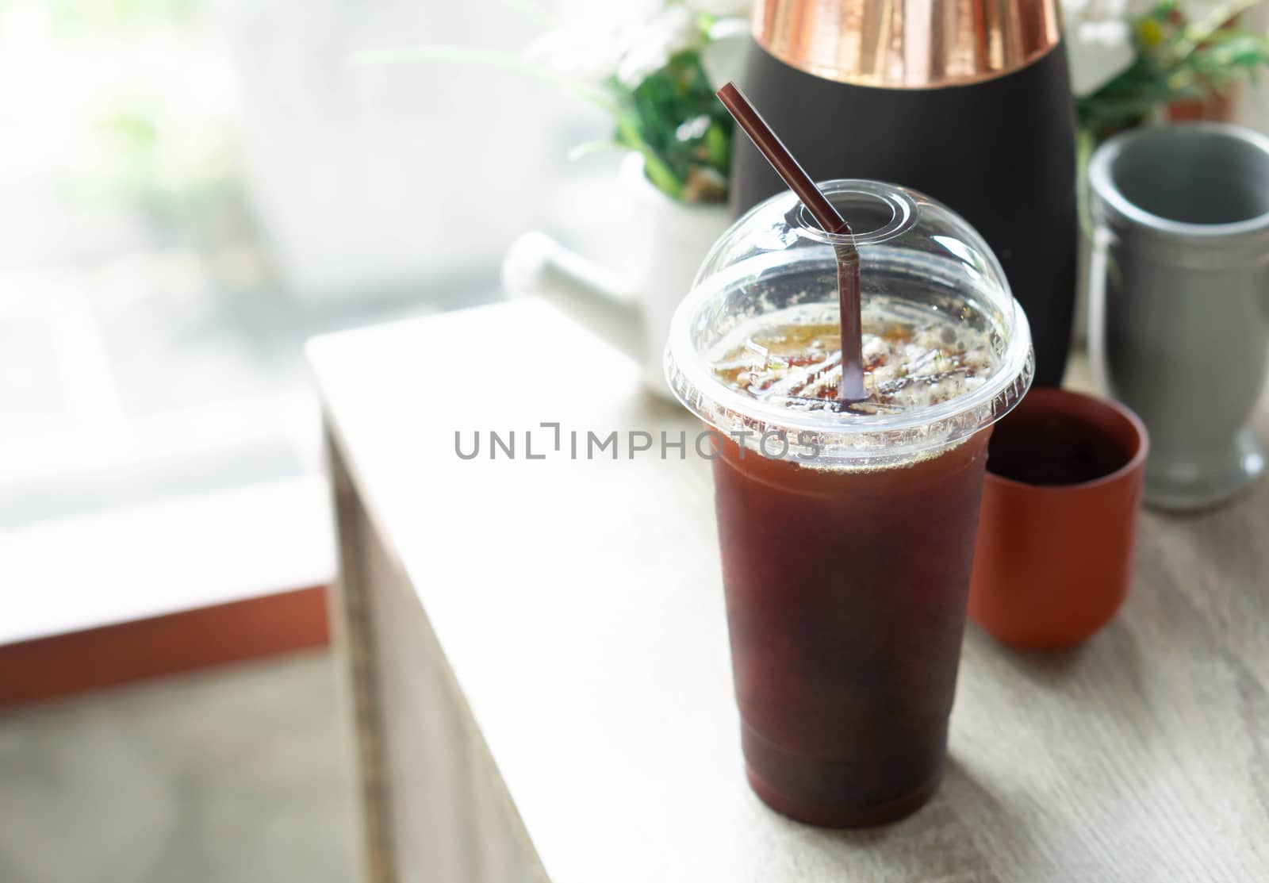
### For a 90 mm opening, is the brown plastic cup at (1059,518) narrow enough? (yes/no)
Yes.

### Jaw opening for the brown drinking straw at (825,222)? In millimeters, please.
6 mm or so.

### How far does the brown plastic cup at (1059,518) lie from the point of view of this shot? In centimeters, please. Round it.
The camera is 64 cm from the brown plastic cup at (1059,518).

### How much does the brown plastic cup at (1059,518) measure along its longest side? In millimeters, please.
around 83 mm

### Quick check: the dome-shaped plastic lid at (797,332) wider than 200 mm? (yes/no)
No.

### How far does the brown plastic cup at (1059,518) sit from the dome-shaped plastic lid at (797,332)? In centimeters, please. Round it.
That's roughly 11 cm.

